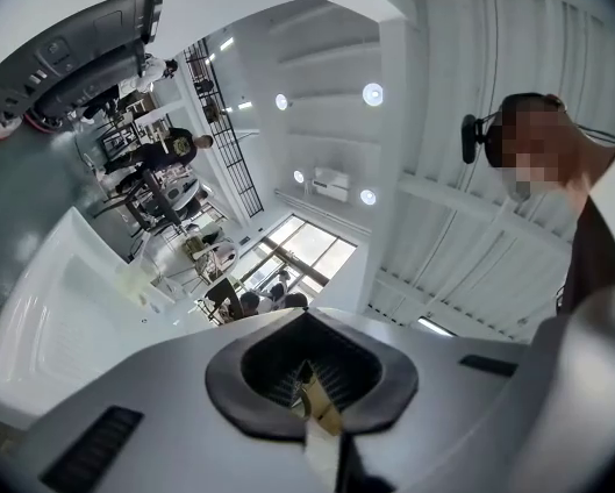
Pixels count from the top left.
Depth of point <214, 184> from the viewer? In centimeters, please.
627.5
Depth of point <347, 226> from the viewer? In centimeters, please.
610.9
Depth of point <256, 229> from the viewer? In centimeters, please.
716.1
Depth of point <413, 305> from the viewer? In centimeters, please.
309.2
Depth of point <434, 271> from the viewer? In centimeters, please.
222.6
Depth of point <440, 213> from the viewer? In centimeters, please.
164.7
